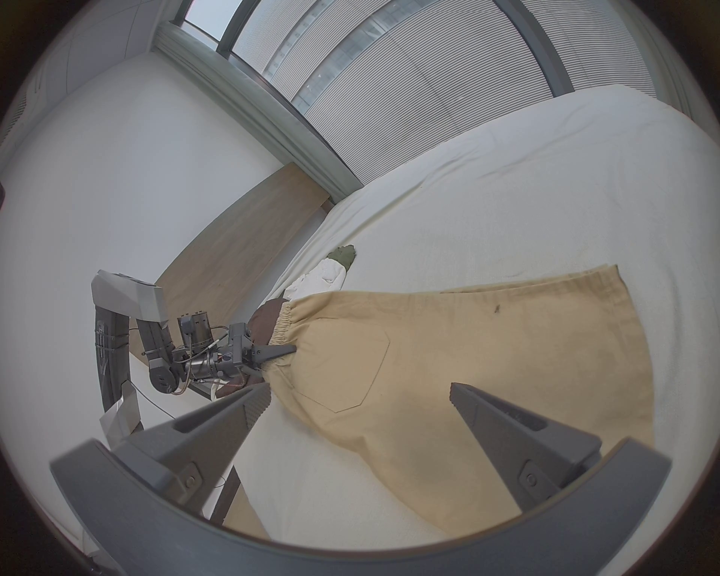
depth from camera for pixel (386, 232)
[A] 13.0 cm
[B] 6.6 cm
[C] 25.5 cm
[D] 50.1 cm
D
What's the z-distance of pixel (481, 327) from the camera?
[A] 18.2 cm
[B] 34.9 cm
A
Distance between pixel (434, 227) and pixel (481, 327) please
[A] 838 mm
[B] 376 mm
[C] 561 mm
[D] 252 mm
D
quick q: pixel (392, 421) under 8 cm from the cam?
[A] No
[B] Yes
A
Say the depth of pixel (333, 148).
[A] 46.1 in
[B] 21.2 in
A
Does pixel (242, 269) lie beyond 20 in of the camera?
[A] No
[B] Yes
B
